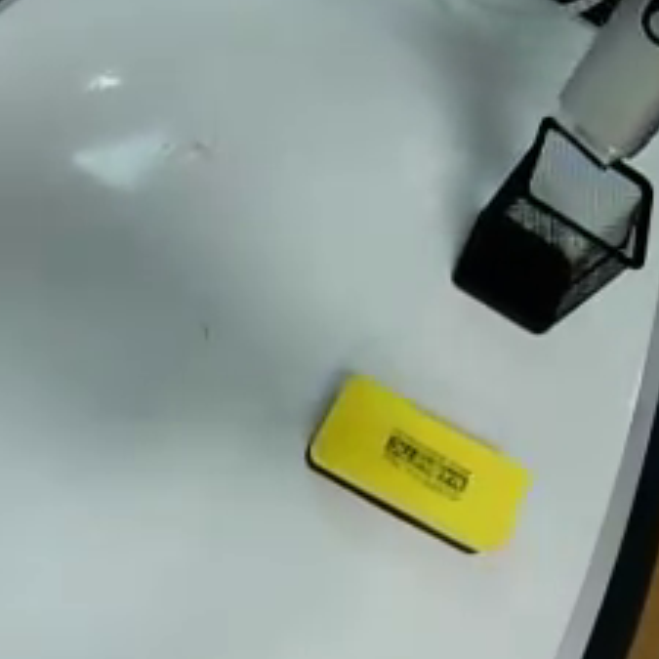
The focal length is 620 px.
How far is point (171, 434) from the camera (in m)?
0.301
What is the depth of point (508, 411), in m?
0.353
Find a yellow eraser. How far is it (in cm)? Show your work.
Location: (396, 455)
Edge pixels: (328, 416), (512, 518)
Apparent size = √((512 - 328)² + (518 - 416)²) = 210 px
True size ≈ 10.8 cm
Depth = focal length × true size / apparent size = 620 × 10.8 / 210 = 31.9 cm
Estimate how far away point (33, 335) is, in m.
0.299
